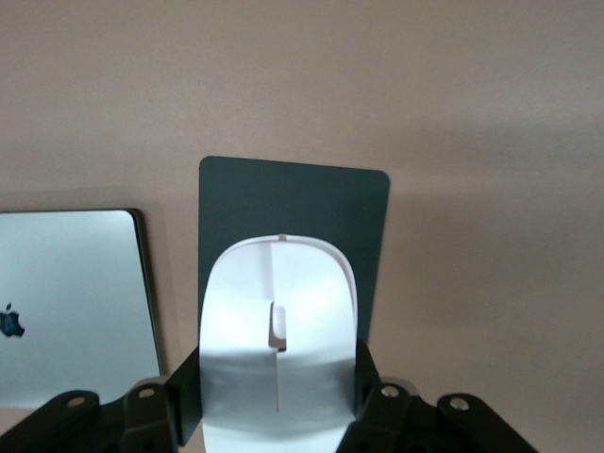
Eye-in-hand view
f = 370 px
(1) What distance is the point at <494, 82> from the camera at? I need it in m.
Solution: 0.279
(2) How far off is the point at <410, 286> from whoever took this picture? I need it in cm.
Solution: 32.4
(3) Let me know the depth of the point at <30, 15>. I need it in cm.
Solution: 30.3
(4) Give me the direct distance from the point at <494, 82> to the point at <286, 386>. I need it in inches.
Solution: 10.7
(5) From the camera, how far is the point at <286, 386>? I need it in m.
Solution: 0.130
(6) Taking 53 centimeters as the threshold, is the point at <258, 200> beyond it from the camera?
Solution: nope
